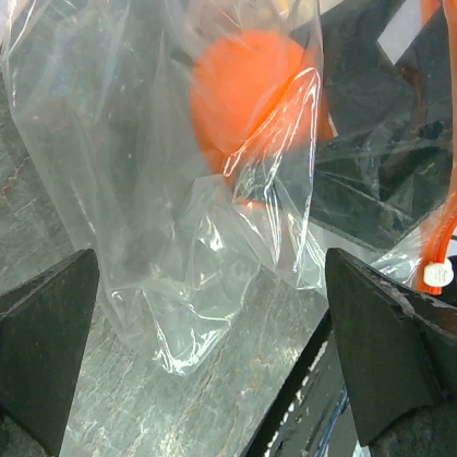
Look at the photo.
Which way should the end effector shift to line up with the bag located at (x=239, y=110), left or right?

Right.

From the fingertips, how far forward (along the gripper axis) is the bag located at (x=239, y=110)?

7.1 centimetres.

